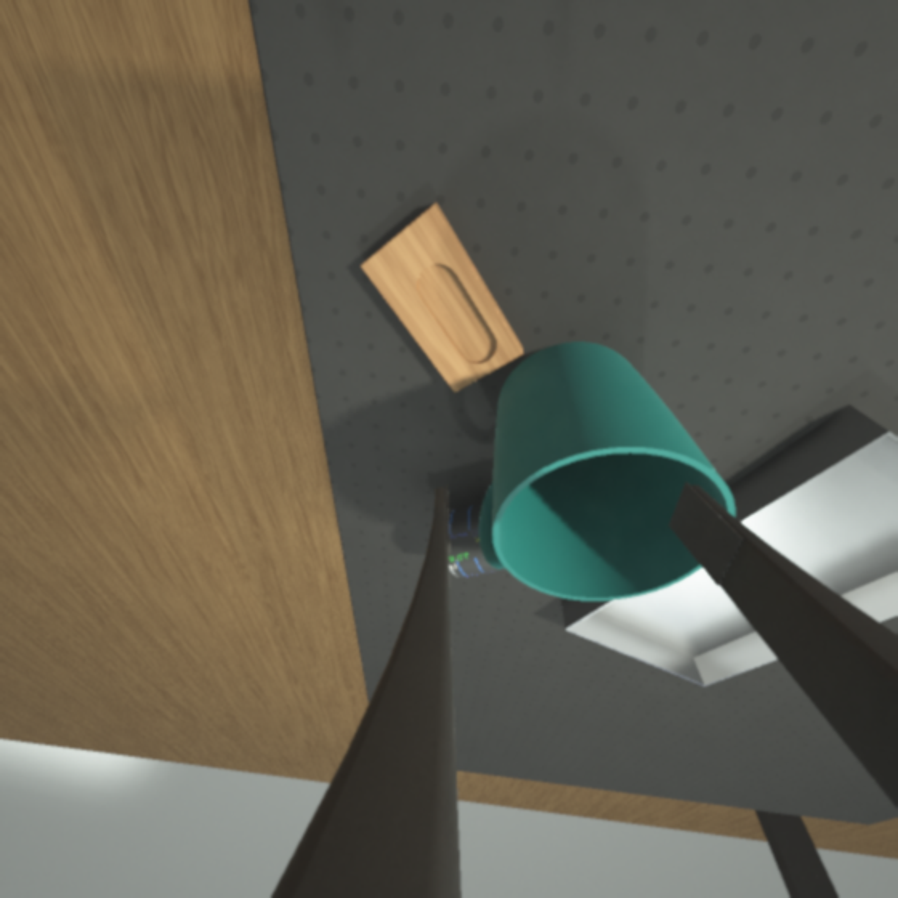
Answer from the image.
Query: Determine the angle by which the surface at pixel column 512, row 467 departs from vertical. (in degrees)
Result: 1
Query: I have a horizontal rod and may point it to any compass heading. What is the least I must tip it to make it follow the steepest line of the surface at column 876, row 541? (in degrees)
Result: 0
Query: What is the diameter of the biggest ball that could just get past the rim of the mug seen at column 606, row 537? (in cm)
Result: 9.5
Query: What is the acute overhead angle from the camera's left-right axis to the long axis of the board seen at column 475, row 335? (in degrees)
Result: 55
